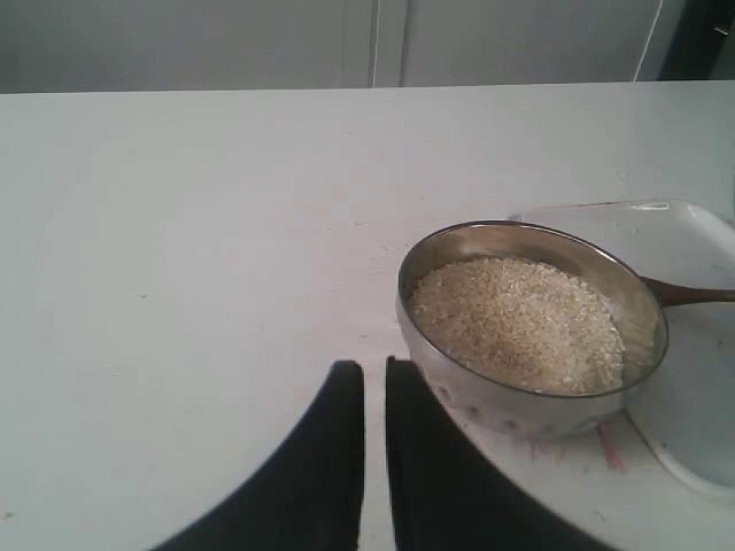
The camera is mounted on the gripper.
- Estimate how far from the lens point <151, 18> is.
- about 76.2 centimeters
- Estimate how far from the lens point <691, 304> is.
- about 44.0 centimeters
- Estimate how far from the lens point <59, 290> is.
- about 42.2 centimeters
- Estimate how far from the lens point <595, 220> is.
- about 51.6 centimeters
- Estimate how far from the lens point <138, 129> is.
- about 61.1 centimeters
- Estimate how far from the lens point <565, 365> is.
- about 35.6 centimeters
